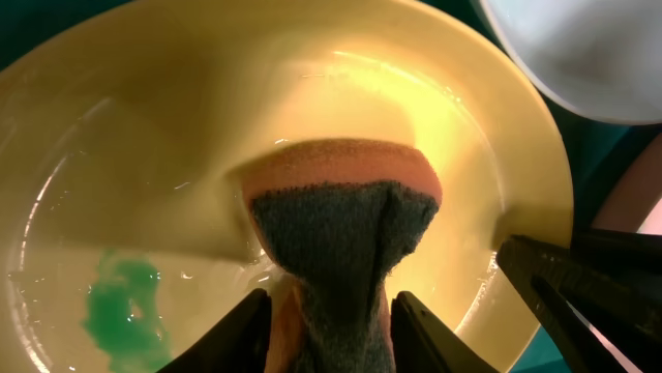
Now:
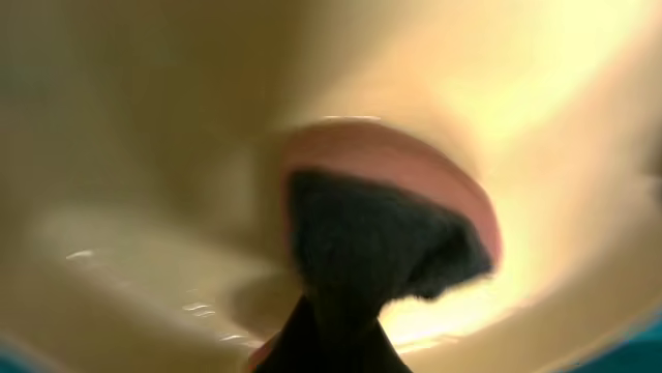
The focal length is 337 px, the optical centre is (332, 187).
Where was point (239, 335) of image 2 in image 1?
out of view
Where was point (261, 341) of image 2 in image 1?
out of view
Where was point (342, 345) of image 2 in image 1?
on the gripper
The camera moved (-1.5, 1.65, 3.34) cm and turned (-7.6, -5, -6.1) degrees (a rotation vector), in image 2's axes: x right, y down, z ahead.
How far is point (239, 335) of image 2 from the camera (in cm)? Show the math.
Same point in image 1: out of view, so can't triangulate
Depth by eye ~ 10.9 cm
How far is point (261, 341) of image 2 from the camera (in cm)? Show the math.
Same point in image 1: out of view, so can't triangulate
Depth by eye ~ 11.2 cm
